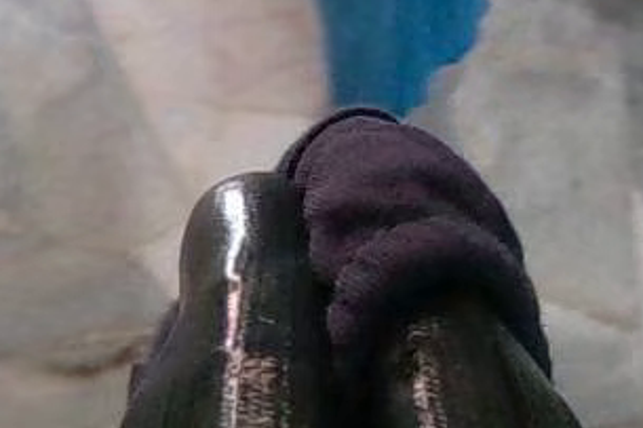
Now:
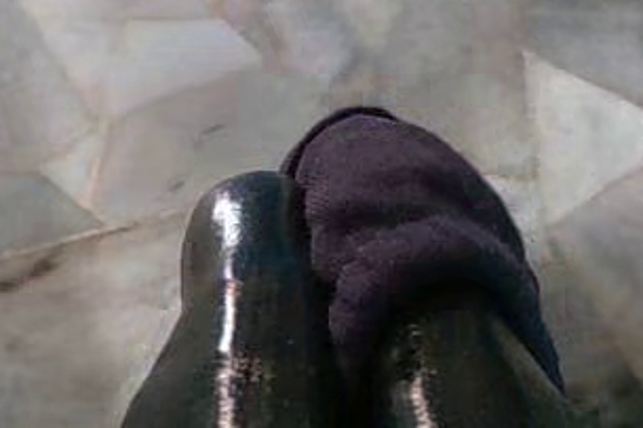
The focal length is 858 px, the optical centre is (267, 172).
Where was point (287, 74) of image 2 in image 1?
hidden
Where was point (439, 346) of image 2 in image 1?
on the gripper
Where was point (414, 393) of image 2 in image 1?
on the gripper
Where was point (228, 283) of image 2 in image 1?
on the gripper
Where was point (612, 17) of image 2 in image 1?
out of view
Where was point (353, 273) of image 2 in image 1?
on the gripper
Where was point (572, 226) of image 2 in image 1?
out of view
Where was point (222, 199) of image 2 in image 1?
on the gripper
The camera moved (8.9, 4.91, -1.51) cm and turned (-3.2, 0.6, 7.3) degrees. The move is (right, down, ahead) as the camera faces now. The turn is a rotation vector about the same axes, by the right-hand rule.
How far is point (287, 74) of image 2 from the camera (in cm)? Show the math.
In image 1: hidden, so can't triangulate
Depth by eye ≈ 84.1 cm
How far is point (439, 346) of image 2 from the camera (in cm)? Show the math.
In image 1: it moves with the camera, so can't triangulate
Depth by eye ≈ 6.2 cm
